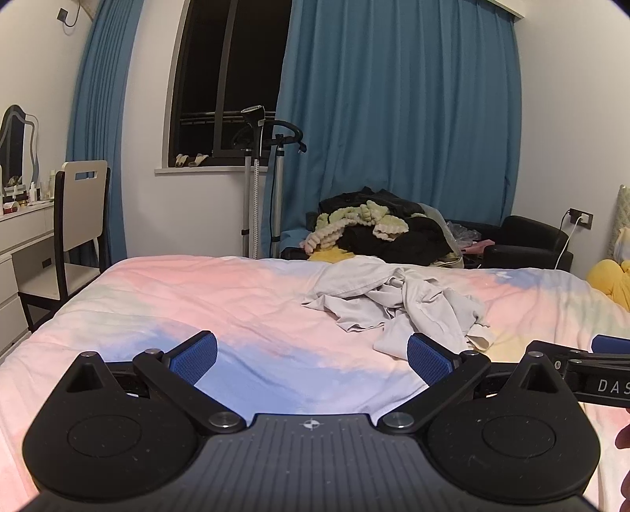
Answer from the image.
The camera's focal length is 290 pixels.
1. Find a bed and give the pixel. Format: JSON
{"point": [221, 299]}
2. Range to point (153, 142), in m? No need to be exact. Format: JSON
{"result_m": 1.5}
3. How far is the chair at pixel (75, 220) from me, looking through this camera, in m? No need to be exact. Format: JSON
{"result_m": 0.9}
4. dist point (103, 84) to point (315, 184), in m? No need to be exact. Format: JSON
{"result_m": 1.5}
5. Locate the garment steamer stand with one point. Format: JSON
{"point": [278, 190]}
